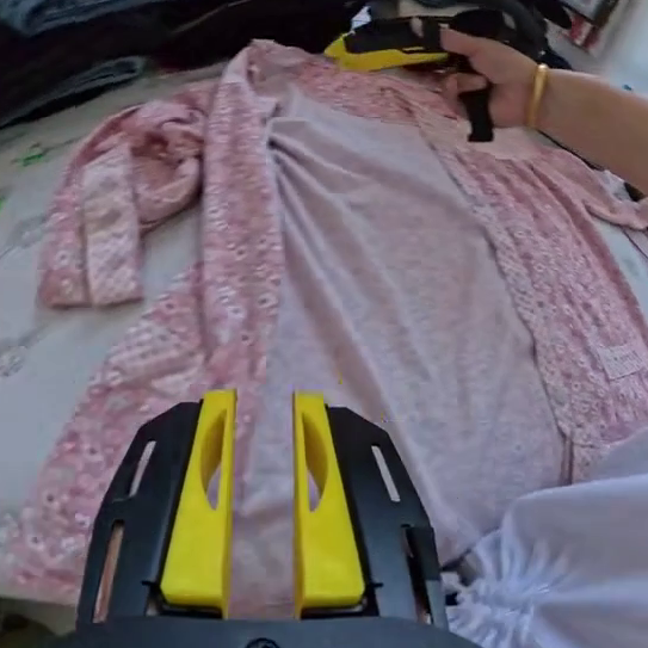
Along the optical axis, what's the offset from the spot at column 267, row 480 to the spot at column 186, row 123? Tell me briefly.
Answer: Looks like 0.130 meters.
Order the spot at column 375, row 307 and the spot at column 142, row 594 by distance to the camera: which is closest? Tell me briefly.
Answer: The spot at column 142, row 594, it seems.
is the spot at column 55, row 221 nearer to camera compared to the spot at column 105, row 567
Answer: no
distance the spot at column 186, row 123 and the spot at column 142, row 594
Tell me briefly.
Answer: About 0.425 meters apart.
Is the spot at column 511, row 207 more than 0.6 meters from where the picture was taken?
Answer: no
